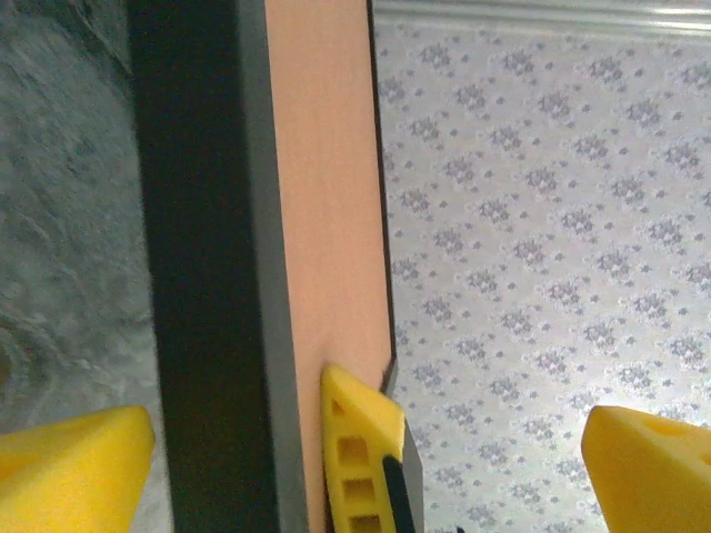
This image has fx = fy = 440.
Depth of the spot at (502, 491) from the viewer?
Answer:
About 73.8 centimetres from the camera.
Now determine: the spot at (247, 301) or the spot at (473, 244), which is farther from the camera?
Answer:
The spot at (473, 244) is more distant.
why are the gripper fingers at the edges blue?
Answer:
They're not blue, they're yellow.
which one is more distant the spot at (508, 289) or the spot at (189, 234)
Answer:
I think the spot at (508, 289).
What is the distance between the camera and the papered wall at (534, 222)?
Answer:
Estimated at 69.1 centimetres.
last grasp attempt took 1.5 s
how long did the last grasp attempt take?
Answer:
The last grasp attempt took 1.5 s.
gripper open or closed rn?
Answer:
It's open, with a wide gap between the two fingers.
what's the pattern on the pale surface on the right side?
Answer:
It has a repeating print of small greyish-purple flower clusters.
